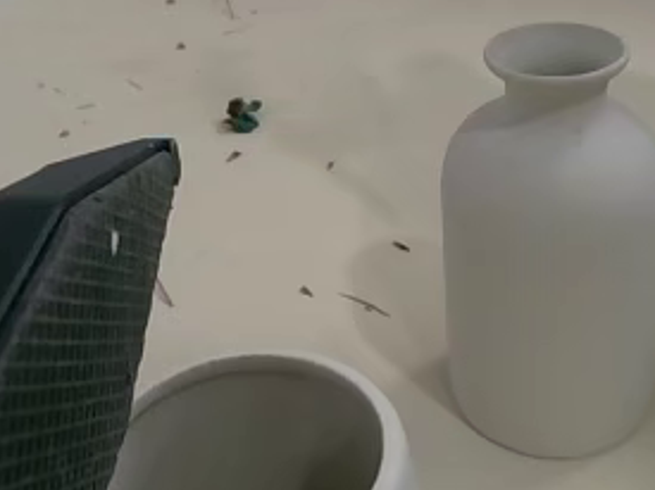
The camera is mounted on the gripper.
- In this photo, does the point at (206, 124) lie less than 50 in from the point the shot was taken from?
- yes
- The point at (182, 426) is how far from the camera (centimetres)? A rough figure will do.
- The depth is 22 cm.
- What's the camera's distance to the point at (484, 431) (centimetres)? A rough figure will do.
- Roughly 33 cm from the viewpoint.
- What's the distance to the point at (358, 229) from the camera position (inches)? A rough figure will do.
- Maybe 18 in.
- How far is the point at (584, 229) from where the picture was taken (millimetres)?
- I'd say 277 mm.
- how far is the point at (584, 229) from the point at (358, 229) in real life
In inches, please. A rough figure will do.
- My estimate is 7 in.
